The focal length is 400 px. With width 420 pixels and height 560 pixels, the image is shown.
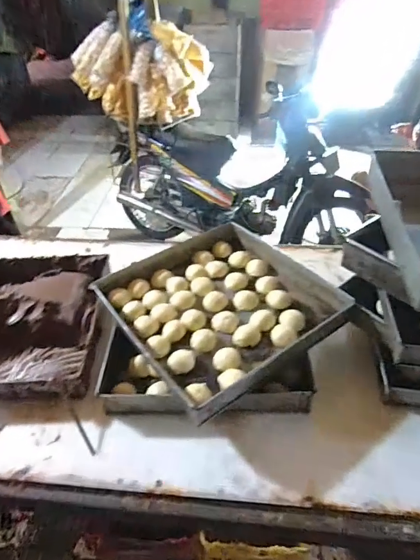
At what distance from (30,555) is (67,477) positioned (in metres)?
0.970

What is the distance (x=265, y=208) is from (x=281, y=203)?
4.02 inches

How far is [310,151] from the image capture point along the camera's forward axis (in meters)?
2.135

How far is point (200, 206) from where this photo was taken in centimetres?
249.2

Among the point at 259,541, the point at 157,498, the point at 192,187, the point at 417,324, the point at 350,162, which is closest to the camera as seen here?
the point at 157,498

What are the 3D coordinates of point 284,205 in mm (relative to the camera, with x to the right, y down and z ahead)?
(435, -432, 2314)

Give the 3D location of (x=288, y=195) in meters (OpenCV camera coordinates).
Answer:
(0.449, -0.486, 2.290)

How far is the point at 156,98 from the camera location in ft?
7.030

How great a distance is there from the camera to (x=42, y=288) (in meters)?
0.969

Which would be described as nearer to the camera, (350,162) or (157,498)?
(157,498)

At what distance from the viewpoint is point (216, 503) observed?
0.673 metres

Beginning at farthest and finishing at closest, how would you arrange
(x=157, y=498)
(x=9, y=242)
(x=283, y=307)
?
1. (x=9, y=242)
2. (x=283, y=307)
3. (x=157, y=498)

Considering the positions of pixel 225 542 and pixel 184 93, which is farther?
pixel 184 93

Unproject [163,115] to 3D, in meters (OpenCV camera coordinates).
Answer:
(-0.263, -0.929, 2.242)

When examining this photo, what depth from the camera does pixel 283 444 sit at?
0.751 meters

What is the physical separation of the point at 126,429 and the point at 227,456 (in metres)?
0.197

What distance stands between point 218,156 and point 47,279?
1633mm

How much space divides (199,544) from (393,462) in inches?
22.09

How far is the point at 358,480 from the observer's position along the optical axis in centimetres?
67.7

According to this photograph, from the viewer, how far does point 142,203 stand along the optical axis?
2.687m

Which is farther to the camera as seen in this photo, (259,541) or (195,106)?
(195,106)

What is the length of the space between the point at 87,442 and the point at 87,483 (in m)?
0.068

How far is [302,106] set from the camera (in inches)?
82.97
